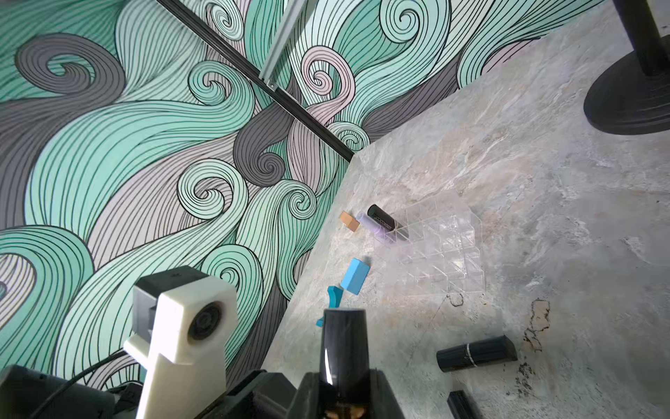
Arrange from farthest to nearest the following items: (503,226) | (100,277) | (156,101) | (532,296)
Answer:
(156,101), (100,277), (503,226), (532,296)

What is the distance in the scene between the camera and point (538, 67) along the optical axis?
336 millimetres

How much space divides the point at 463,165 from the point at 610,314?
0.226m

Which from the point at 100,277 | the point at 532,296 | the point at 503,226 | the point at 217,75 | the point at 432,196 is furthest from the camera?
the point at 217,75

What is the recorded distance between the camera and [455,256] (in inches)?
12.02

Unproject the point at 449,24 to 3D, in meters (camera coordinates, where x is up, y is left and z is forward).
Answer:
(0.348, -0.222, 0.482)

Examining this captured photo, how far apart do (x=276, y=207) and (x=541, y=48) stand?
2.170 feet

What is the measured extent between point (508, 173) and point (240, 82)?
2.428ft

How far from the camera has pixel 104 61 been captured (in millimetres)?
555

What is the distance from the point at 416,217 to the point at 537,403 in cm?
24.3

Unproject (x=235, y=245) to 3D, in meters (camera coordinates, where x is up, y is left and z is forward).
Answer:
(-0.102, 0.290, 0.649)

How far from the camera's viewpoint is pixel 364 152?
661 millimetres

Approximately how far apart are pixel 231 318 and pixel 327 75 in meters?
0.688

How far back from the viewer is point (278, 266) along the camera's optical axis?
704 mm

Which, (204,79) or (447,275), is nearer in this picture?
(447,275)

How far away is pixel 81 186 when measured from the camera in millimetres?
494

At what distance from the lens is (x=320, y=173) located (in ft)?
2.715

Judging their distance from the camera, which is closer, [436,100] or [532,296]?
[532,296]

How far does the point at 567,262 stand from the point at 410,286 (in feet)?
0.572

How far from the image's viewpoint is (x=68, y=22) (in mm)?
526

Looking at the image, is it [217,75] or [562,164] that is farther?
[217,75]

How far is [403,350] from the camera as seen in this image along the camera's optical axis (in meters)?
0.305

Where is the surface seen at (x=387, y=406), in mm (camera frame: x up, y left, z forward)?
(-53, -13, 66)
